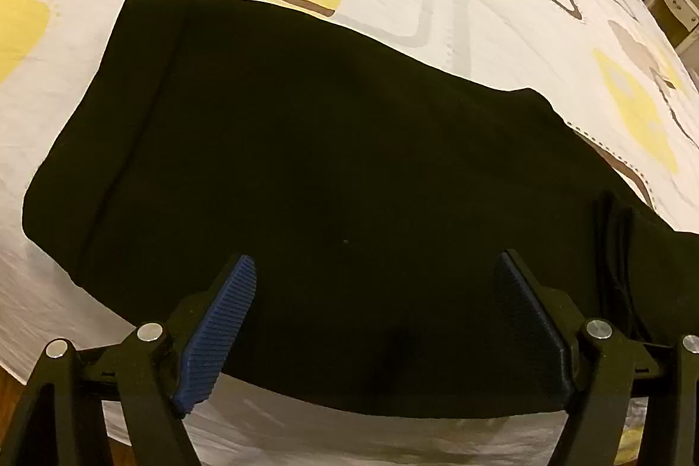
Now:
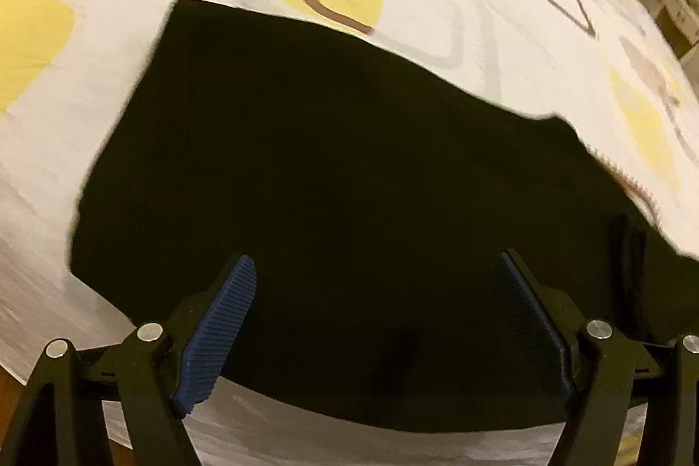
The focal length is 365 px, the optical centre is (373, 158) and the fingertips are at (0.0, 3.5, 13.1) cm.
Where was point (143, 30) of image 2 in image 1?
[108, 22]
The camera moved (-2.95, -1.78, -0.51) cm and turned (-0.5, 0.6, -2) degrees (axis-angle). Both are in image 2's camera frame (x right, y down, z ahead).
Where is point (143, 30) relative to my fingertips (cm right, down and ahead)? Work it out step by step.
Same point in image 1: (108, 22)
Lens distortion: too large to triangulate
Estimated depth ~ 19.4 cm
Right of the camera ~ -15.1 cm
Down from the camera ~ -8.4 cm
From the fingertips = (right, down, depth) - fingertips = (-15.1, -8.4, 19.4) - (0.0, 3.5, 13.1) = (-15.1, -11.9, 6.3) cm
Between the fingers? no
